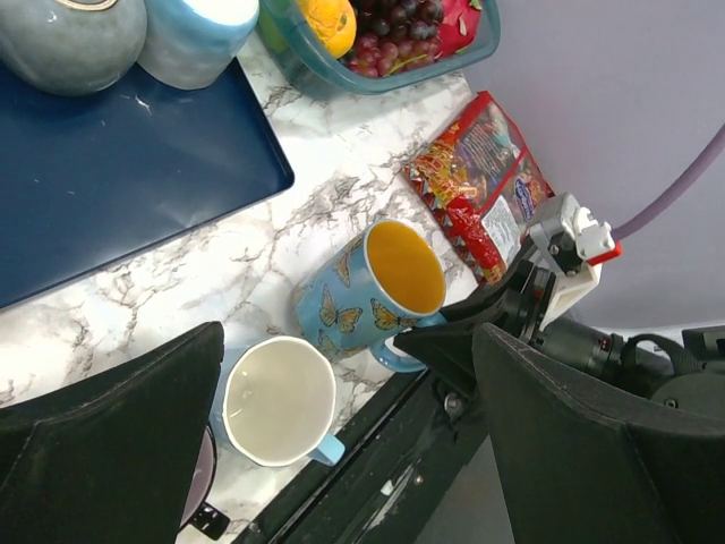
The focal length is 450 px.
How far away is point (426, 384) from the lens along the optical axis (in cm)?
53.0

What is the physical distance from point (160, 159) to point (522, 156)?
510 millimetres

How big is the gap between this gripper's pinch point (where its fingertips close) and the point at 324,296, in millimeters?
213

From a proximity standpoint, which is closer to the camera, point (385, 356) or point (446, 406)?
point (385, 356)

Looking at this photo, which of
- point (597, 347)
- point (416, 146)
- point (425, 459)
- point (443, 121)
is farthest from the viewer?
point (443, 121)

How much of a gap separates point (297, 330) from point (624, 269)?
565 millimetres

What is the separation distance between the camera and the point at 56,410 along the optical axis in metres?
0.078

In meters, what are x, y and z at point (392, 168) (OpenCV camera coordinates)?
(0.033, -0.134, 0.546)

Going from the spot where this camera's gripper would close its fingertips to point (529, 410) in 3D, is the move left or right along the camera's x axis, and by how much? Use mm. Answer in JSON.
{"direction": "right", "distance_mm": 43}

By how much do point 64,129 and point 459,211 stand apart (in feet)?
1.381

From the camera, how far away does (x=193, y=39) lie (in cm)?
32.8

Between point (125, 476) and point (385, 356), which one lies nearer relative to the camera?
point (125, 476)

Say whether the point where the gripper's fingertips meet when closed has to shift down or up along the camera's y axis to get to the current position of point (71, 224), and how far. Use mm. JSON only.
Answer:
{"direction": "up", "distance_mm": 57}

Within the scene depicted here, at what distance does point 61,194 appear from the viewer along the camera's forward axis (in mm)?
319

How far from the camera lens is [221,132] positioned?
407 mm

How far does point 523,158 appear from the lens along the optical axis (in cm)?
66.6

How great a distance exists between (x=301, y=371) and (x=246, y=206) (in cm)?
17.5

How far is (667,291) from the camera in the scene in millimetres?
688

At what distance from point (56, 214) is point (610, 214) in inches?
28.06

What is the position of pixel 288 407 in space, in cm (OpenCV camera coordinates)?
(-5.6, 9.4, 32.2)

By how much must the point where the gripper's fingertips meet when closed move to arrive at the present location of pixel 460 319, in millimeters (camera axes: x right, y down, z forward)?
(84, 15, 212)

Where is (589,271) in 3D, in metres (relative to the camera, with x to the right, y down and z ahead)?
(0.134, -0.004, 0.263)

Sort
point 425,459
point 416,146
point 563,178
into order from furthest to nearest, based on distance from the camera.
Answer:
point 563,178 > point 416,146 > point 425,459

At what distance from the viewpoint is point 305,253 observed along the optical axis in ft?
1.468

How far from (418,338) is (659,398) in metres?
0.173

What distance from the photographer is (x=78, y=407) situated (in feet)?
0.264

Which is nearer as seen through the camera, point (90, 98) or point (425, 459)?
point (90, 98)
